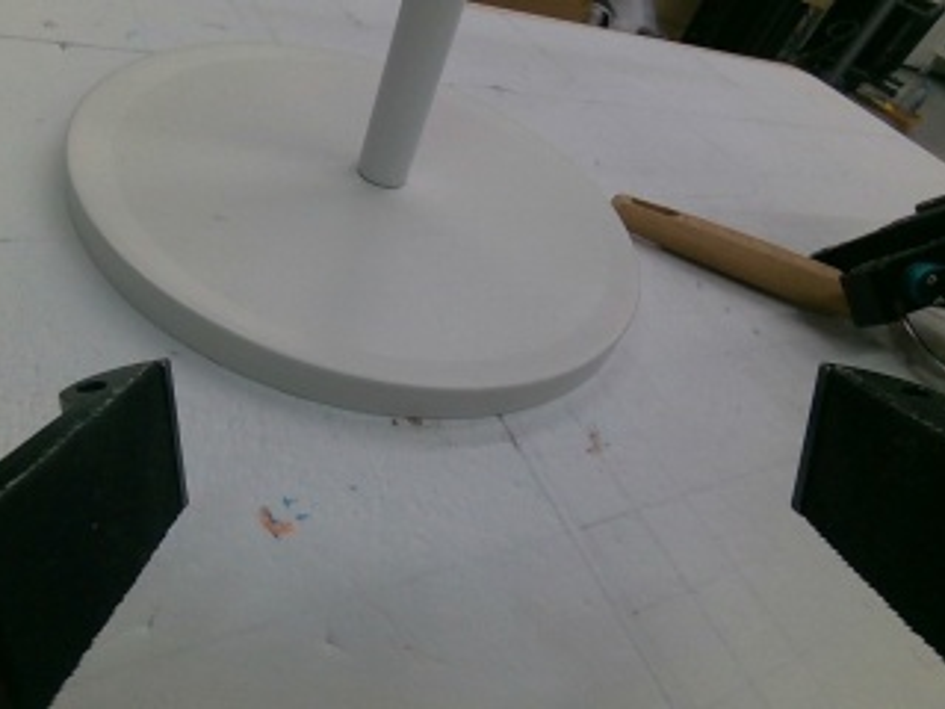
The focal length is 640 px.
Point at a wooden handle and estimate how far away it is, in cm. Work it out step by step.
Pixel: (795, 279)
Endpoints: (618, 210), (842, 296)
Apparent size = sqrt((842 - 618)^2 + (296 - 210)^2) = 240 px
Actual size ≈ 10.6 cm
Depth = focal length * actual size / apparent size = 640 * 10.6 / 240 = 28.3 cm
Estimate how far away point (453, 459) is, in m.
0.173
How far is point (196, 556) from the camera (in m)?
0.133
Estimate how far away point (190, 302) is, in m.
0.169
